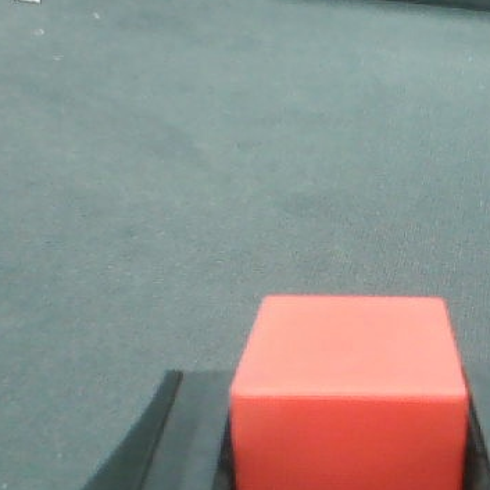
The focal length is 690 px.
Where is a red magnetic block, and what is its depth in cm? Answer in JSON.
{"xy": [349, 393], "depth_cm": 9.6}
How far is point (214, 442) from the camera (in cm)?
9.3
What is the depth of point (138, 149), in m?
0.56
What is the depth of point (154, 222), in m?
0.48
